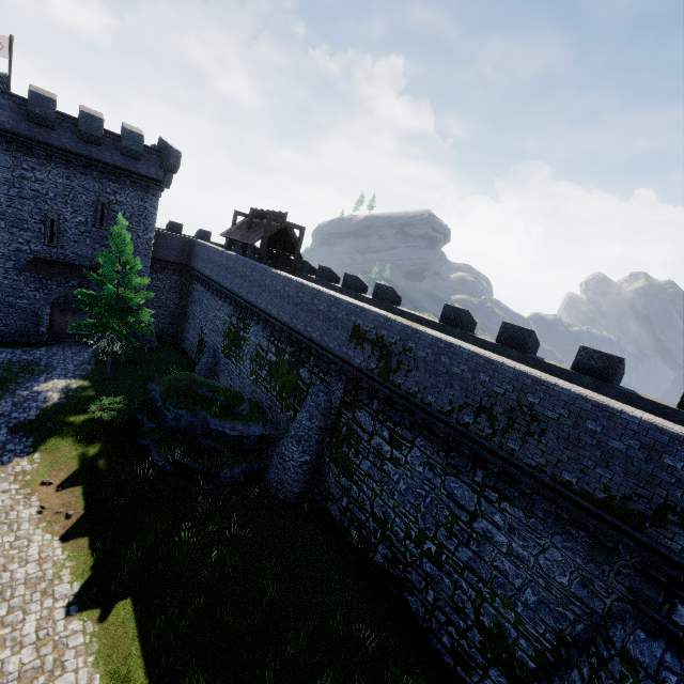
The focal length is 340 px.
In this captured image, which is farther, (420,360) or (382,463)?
(382,463)

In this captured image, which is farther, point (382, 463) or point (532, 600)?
point (382, 463)

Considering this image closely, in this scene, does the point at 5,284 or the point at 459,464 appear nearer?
the point at 459,464

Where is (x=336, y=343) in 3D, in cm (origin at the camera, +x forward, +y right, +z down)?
(1614, -28, 8)

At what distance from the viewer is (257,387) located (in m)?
22.7

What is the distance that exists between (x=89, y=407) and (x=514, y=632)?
68.7ft

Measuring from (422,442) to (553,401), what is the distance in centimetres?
499

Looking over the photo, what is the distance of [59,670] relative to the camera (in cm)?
871

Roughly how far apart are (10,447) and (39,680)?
10731mm

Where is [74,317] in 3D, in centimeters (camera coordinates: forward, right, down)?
(3175, -2485, -223)

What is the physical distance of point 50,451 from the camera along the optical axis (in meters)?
15.9

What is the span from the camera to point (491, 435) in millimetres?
10445

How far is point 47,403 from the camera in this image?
1895 cm

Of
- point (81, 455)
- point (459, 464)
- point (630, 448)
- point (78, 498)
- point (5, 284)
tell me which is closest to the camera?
point (630, 448)

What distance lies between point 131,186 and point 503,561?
32.9 m

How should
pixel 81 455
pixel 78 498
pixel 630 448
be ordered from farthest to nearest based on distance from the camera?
1. pixel 81 455
2. pixel 78 498
3. pixel 630 448

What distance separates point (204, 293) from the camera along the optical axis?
3108cm

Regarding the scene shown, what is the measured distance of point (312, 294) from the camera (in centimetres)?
1777

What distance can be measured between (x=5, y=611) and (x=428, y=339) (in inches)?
587

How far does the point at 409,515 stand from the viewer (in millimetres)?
13094

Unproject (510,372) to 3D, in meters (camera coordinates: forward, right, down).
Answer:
(10.12, 4.98, 0.90)

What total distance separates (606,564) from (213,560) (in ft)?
40.3

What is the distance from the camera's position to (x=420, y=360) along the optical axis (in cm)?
1252
